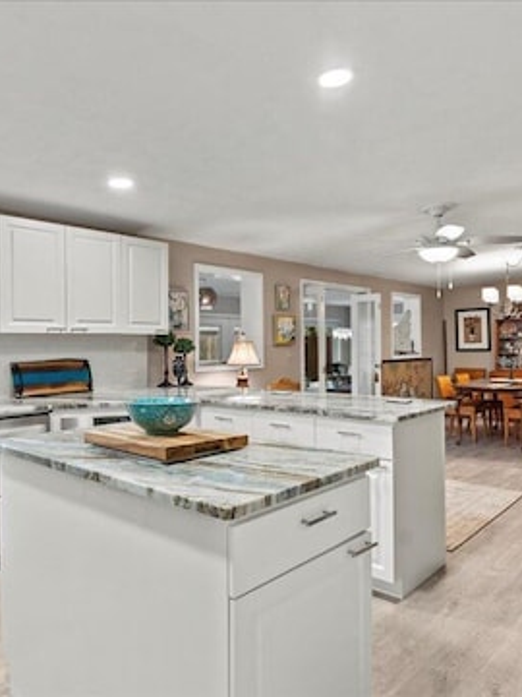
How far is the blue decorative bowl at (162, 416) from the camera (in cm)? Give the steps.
Edge pixels: (127, 409), (196, 409)
Actual size ≈ 22.4 cm
Size in pixels = 196 - 127 = 69 px
Focal length ≈ 560 px
Distance from the camera = focal length · actual size / size in pixels = 560 · 22.4 / 69 = 181.8 cm
